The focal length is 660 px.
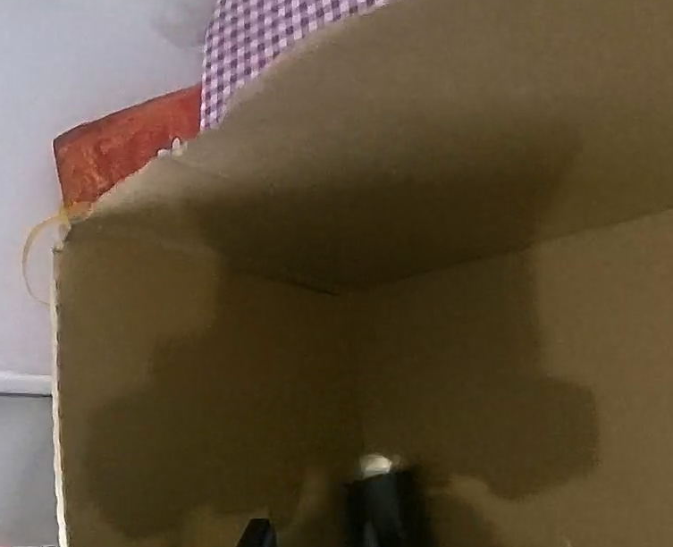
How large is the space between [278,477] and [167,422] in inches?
1.59

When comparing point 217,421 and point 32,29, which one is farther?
point 32,29

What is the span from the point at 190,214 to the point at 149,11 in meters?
0.857

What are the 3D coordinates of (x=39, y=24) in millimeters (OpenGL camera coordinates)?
(-372, 333, -760)

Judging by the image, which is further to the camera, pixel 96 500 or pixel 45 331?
pixel 45 331

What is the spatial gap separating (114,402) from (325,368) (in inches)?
2.86

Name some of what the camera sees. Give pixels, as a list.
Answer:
- black bar [385,496]

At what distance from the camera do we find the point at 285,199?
14.7cm

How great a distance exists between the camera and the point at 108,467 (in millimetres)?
147

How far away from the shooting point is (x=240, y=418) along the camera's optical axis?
0.179m

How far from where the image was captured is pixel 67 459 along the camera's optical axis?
0.139 m

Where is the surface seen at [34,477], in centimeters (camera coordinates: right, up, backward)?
(-39.0, -25.2, -76.9)

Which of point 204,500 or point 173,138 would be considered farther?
point 173,138

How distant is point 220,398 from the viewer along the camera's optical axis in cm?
17.5

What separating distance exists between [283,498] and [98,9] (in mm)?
832

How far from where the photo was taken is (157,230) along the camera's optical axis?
6.25 inches

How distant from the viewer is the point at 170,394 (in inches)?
6.45

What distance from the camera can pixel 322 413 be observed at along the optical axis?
0.657ft
